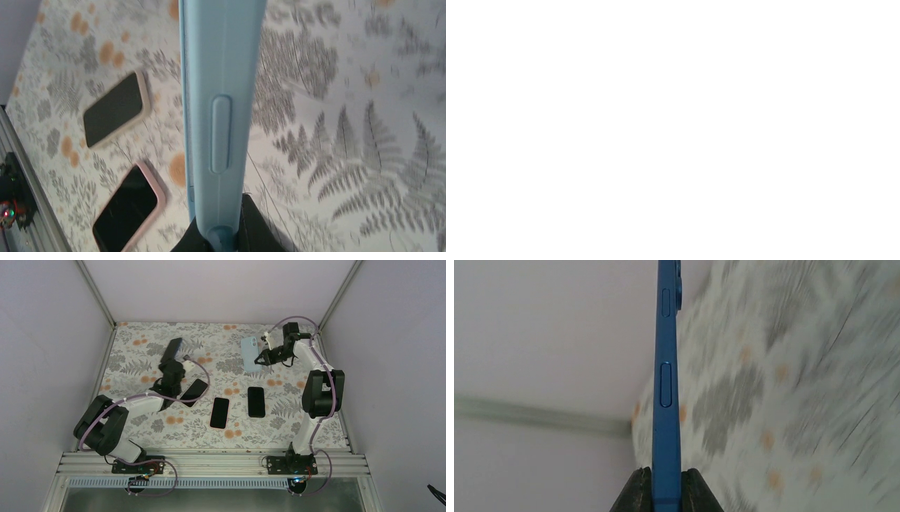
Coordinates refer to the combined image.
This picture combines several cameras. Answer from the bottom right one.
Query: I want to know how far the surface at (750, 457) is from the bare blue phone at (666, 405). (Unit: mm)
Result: Close to 224 millimetres.
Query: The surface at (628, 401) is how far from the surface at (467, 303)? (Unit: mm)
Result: approx 321 millimetres
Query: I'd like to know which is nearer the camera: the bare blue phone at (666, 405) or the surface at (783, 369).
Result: It's the bare blue phone at (666, 405).
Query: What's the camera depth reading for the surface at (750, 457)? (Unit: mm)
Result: The camera is 294 millimetres from the surface at (750, 457).
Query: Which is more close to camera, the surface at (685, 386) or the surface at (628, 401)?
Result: Should be the surface at (685, 386).
